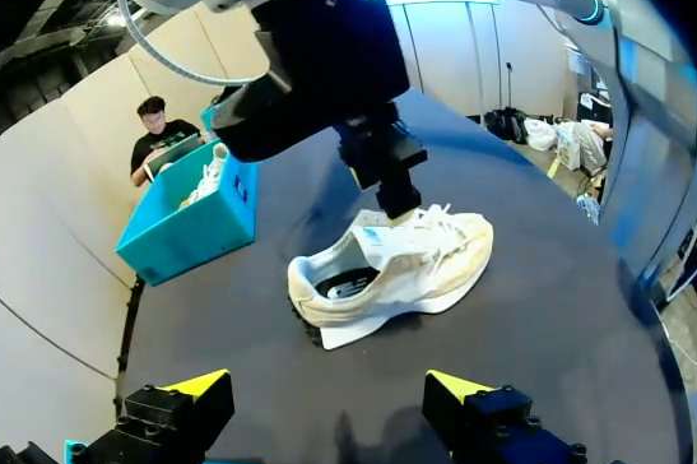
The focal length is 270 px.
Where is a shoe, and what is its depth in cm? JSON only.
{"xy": [385, 272], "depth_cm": 27.2}
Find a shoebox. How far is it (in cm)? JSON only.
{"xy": [167, 240], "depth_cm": 47.1}
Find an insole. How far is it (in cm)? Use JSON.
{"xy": [345, 284], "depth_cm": 34.5}
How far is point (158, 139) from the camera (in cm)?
146.9
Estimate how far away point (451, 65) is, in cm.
155.9
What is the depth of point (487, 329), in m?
0.29
